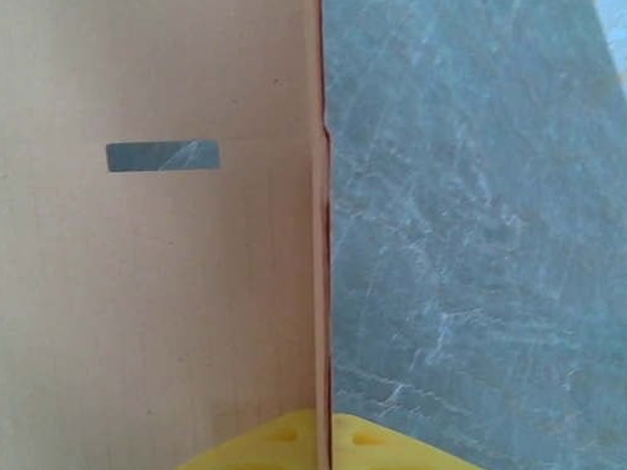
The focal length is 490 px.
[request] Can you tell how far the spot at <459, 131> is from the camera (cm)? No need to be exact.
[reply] 25 cm or so.
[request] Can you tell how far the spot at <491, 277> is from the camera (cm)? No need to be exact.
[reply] 26 cm or so.
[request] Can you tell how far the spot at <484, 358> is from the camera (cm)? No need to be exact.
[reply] 26 cm or so.
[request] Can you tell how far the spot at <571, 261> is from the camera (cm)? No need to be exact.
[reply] 33 cm or so.
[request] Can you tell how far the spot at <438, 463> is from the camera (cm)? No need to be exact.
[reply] 7 cm or so.
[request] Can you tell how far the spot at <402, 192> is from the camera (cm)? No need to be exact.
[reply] 22 cm or so.
